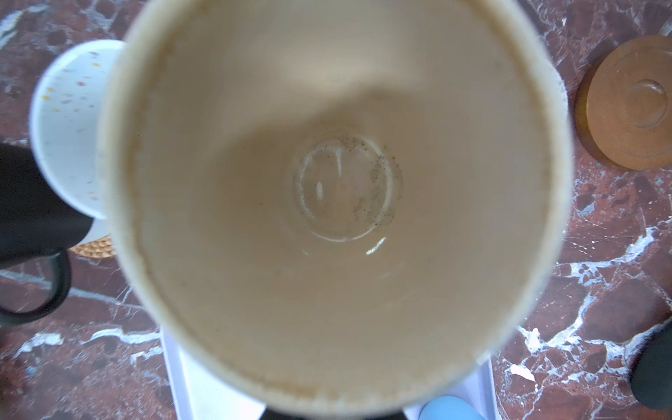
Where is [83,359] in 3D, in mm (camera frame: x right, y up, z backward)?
(-262, -146, -245)

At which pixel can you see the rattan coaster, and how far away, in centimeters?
(96, 247), 23.2 centimeters

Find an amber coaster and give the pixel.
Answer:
[632,105]

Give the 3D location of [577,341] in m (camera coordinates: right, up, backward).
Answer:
(0.243, -0.123, -0.236)

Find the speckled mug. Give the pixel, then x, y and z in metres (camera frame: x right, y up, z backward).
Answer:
[69,127], at (-0.158, 0.045, -0.140)

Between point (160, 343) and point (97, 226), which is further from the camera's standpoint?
point (160, 343)

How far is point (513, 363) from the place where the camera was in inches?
9.38

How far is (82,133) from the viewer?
5.74 inches

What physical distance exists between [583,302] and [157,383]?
44.0 cm

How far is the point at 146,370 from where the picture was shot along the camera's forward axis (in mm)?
245

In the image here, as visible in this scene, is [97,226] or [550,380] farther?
[550,380]

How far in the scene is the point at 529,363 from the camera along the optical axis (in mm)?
238

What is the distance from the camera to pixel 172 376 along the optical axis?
0.231m

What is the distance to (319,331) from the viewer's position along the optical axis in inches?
2.58

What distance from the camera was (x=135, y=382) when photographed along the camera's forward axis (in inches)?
9.67

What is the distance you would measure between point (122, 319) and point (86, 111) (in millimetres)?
199

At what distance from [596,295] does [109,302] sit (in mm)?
489

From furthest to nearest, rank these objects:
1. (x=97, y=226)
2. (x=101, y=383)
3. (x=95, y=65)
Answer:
(x=101, y=383), (x=97, y=226), (x=95, y=65)

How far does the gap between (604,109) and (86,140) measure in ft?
1.337

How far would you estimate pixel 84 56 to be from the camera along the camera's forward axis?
0.126m
